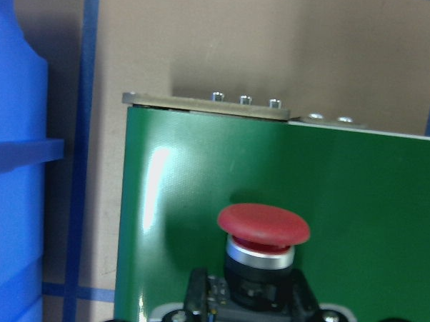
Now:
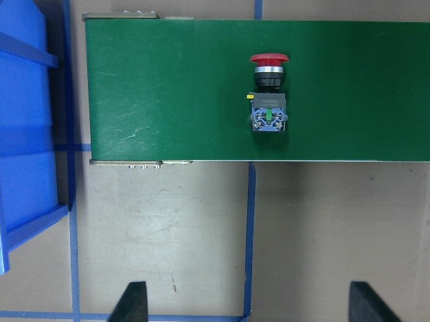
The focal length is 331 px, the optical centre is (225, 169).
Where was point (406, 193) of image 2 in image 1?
out of view
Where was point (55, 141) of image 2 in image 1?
[45, 279]
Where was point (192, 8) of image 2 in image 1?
[321, 77]
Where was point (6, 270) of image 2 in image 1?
out of view
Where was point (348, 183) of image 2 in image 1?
out of view
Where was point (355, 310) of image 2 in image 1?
on the gripper
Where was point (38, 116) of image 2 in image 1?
[15, 259]
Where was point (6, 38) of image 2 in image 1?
out of view
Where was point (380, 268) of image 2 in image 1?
out of view
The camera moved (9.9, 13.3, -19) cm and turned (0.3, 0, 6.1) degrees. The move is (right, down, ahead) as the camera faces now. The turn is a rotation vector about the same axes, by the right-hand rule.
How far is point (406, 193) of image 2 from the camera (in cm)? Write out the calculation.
Same point in image 1: out of view, so can't triangulate
Depth by eye ≈ 44.9 cm
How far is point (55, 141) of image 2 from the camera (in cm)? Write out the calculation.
Same point in image 1: (45, 279)
Lens distortion: small
With the camera's turn undone = (45, 279) rotated by (-0.3, 0, -6.1) degrees = (57, 299)
Parallax in y = 299 - 141 = 158 px
Pixels from centre = 299 - 169 = 130 px
Depth = (focal length · move down - pixels from centre · move ahead) / parallax = (331 · 13.3 - 130 · (-19)) / 158 = (4402.3 - (-2470)) / 158 = 6872.3 / 158 = 43.5 cm
